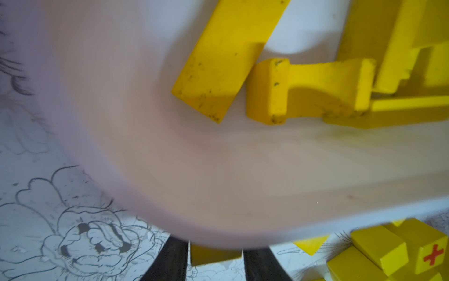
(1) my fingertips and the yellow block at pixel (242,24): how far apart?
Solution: ~0.104 m.
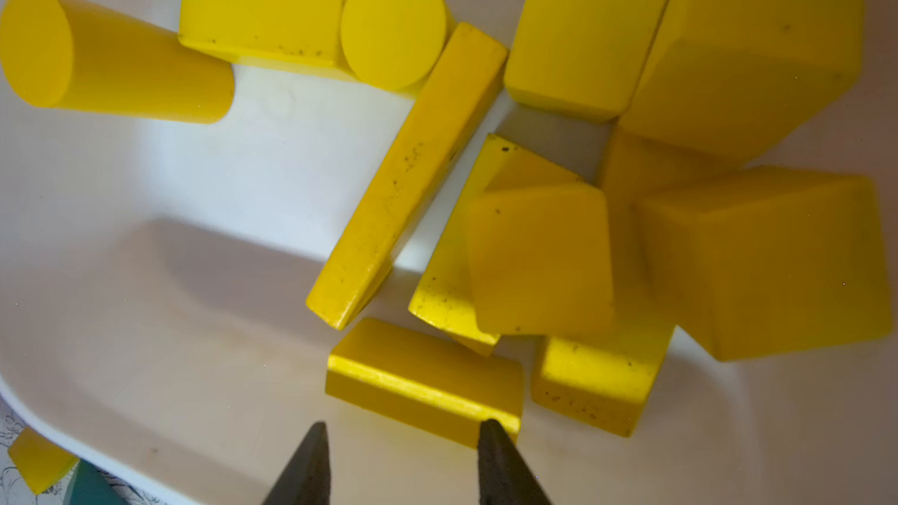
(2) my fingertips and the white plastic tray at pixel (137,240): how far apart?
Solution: ~0.147 m.
